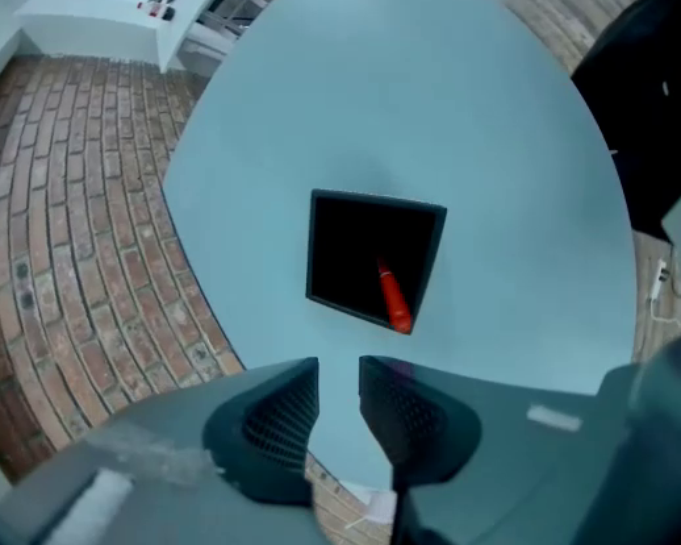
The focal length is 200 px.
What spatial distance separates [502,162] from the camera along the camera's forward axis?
13.9 cm

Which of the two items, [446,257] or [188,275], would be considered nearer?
[446,257]

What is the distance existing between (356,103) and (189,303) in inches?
21.70

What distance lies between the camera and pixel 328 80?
0.572ft

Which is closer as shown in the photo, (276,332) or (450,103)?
(450,103)

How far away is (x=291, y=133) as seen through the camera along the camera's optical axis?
0.718 ft

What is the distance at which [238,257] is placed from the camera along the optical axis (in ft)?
1.136

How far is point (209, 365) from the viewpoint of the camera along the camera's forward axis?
42.0 cm

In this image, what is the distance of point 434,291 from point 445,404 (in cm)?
17.4

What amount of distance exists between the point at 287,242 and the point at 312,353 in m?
0.194

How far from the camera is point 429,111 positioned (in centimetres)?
14.9

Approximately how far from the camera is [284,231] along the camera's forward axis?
27.5 centimetres

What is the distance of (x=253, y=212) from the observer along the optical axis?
293 millimetres

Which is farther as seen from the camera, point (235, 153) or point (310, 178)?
point (235, 153)

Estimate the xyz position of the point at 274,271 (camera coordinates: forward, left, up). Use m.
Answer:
(0.312, 0.107, 0.000)

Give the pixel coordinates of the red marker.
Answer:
(395,298)

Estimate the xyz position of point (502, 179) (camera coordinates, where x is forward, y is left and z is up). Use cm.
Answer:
(14.4, -15.1, 8.2)

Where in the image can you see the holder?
[377, 202]

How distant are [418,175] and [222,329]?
1.825ft
